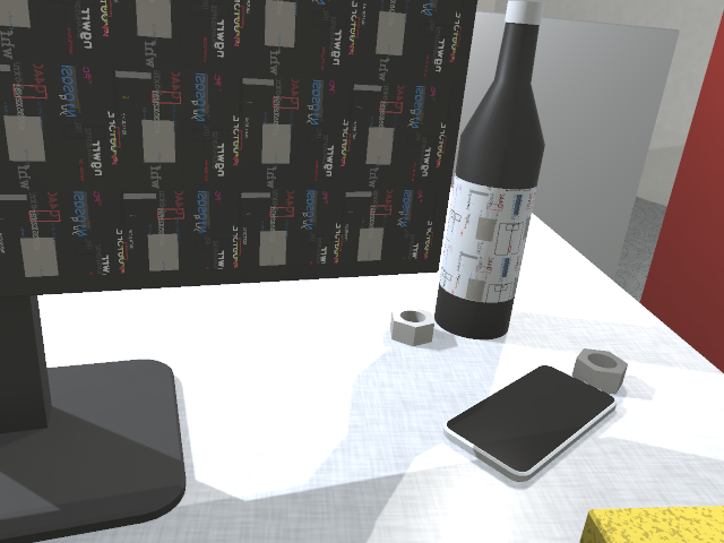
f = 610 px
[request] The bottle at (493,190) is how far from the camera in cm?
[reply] 53.1 cm or so.
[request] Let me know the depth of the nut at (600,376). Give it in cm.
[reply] Estimated at 51.0 cm.
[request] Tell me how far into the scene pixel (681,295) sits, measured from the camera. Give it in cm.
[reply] I'd say 116.4 cm.
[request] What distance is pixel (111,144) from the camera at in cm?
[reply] Depth: 33.5 cm.
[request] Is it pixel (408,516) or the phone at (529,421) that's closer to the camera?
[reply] Pixel (408,516) is nearer.
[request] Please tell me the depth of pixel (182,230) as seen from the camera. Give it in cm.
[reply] That's 36.7 cm.
